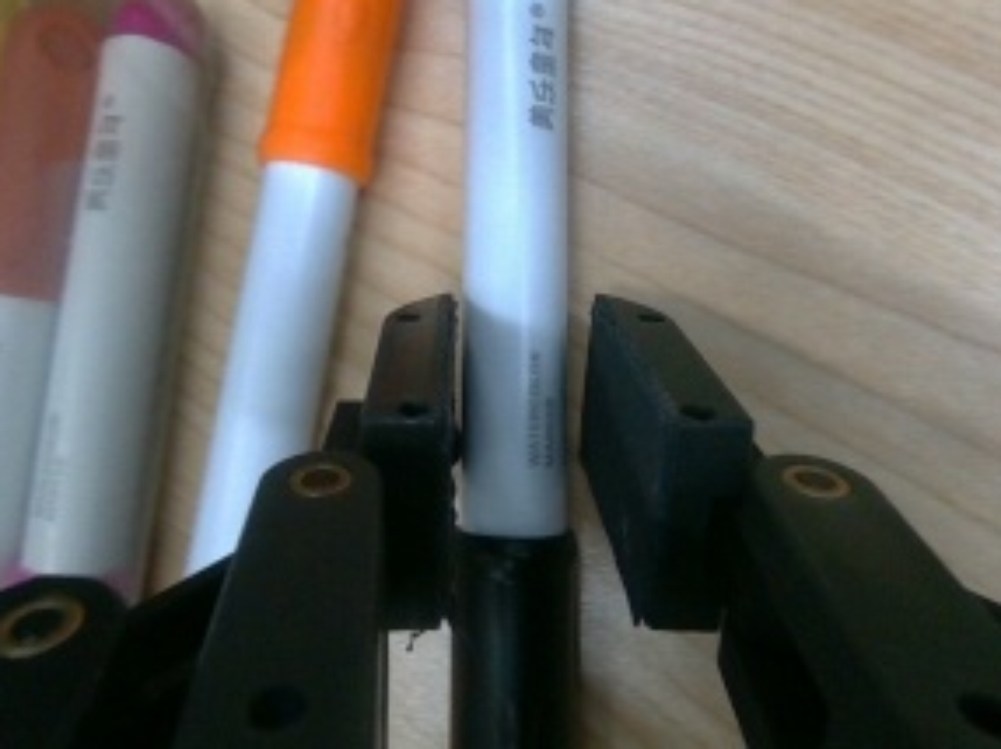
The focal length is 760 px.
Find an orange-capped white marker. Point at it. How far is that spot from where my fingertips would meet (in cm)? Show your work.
Where the fingertips would meet: pixel (507, 372), depth ≈ 11.2 cm
Orange-capped white marker: pixel (316, 145), depth ≈ 11.2 cm
Forward = object depth - fingertip depth = 11.2 - 11.2 = 0.0 cm
Right of the fingertips ≈ -2.8 cm
Down from the fingertips ≈ -3.3 cm
Straight-line distance = √(forward² + right² + down²) = √(0.0² + (-2.8)² + (-3.3)²) = 4.3 cm
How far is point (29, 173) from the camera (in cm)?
11.7
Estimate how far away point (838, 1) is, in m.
0.111
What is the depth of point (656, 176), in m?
0.114
